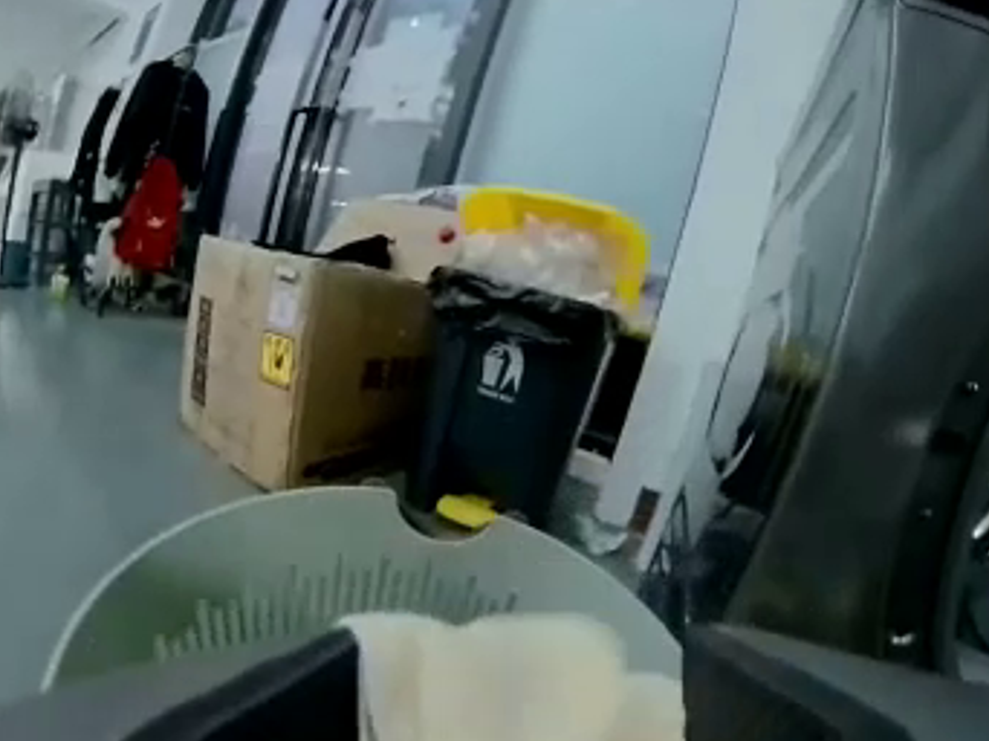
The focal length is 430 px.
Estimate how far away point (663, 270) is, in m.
1.341
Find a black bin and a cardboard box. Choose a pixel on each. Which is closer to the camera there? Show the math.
Black bin: pixel (519, 357), depth ≈ 80.4 cm
Cardboard box: pixel (307, 357), depth ≈ 71.6 cm
Depths: 71.6 < 80.4
Closer to the camera: cardboard box
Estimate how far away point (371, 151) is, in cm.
165.1
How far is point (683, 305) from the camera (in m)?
1.002
